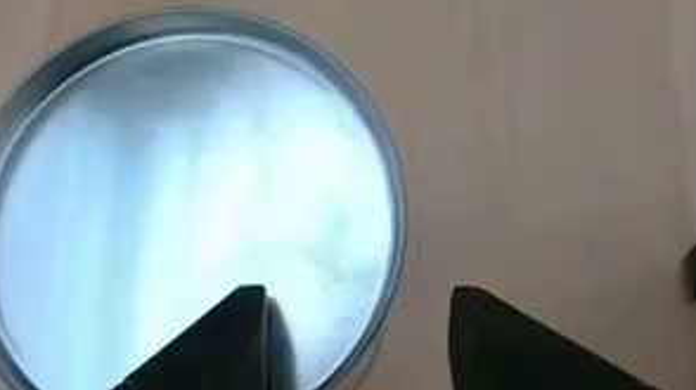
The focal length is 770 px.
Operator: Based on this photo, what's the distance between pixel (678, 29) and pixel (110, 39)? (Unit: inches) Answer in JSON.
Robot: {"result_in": 6.7}
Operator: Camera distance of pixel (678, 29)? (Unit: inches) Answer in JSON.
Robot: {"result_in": 8.9}
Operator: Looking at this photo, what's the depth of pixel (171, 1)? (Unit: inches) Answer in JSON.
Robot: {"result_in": 9.2}
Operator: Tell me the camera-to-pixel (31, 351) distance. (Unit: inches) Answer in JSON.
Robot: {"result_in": 4.3}
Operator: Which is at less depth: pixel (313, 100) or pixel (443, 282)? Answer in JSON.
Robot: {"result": "pixel (313, 100)"}
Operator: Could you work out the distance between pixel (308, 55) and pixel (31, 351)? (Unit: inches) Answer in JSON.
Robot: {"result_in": 2.4}
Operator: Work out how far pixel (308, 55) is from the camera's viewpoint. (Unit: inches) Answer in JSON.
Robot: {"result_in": 4.8}
